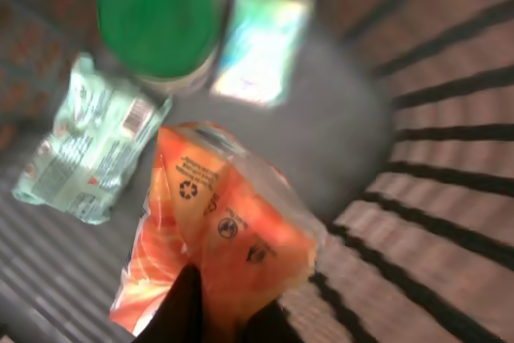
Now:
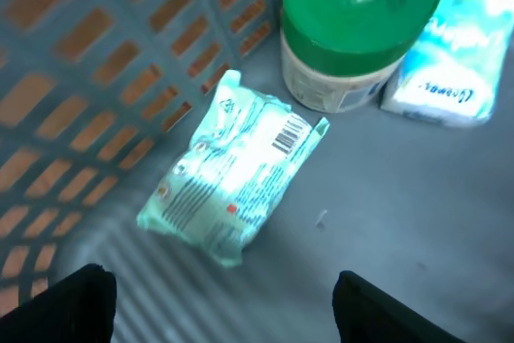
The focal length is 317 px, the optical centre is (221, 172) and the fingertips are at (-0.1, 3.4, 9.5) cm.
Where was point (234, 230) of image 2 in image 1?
[95, 199]
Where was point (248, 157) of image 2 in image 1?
[102, 137]
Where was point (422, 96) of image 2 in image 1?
[235, 84]
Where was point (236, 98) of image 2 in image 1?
[88, 85]
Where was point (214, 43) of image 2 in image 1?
[54, 42]
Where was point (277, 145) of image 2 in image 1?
[126, 126]
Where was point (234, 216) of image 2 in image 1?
[95, 187]
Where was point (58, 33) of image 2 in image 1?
out of view
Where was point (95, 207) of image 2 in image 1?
out of view
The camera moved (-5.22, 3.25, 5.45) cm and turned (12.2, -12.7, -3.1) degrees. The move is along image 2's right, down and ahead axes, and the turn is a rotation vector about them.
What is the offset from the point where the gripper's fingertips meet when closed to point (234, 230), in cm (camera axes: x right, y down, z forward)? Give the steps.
Match in image 1: (95, 199)
Lens distortion: small
Corrected for the turn = (95, 199) rotated by (-12.2, 12.7, 3.1) degrees = (165, 261)
Parallax in x = 165 − 234 = -69 px
Pixels from centre = 165 − 221 = -56 px
Depth = (focal length × move right − pixels from centre × move ahead) / parallax = (317 × (-5.22) − (-56) × 5.45) / (-69) = (-1654.74 − (-305.2)) / (-69) = -1349.54 / (-69) = 19.6 cm
Right of the camera = (x − centre x) × depth / focal length = (234 − 221) × 19.6 / 317 = 0.8 cm
Down from the camera = (y − centre y) × depth / focal length = (230 − 172) × 19.6 / 317 = 3.6 cm
From the fingertips = (right, down, depth) − fingertips = (0.8, 3.6, 19.6) − (-0.1, 3.4, 9.5) = (0.9, 0.2, 10.1) cm
Between the fingers? no
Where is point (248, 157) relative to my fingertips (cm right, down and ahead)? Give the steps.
Match in image 1: (102, 137)
Lens distortion: small
Corrected for the turn = (102, 137) rotated by (-12.2, 12.7, 3.1) degrees = (178, 201)
Parallax in x = 178 − 248 = -70 px
Pixels from centre = 178 − 221 = -43 px
Depth = (focal length × move right − pixels from centre × move ahead) / parallax = (317 × (-5.22) − (-43) × 5.45) / (-70) = (-1654.74 − (-234.35)) / (-70) = -1420.39 / (-70) = 20.3 cm
Right of the camera = (x − centre x) × depth / focal length = (248 − 221) × 20.3 / 317 = 1.7 cm
Down from the camera = (y − centre y) × depth / focal length = (157 − 172) × 20.3 / 317 = -1.0 cm
From the fingertips = (right, down, depth) − fingertips = (1.7, -1.0, 20.3) − (-0.1, 3.4, 9.5) = (1.8, -4.4, 10.8) cm
Between the fingers? no
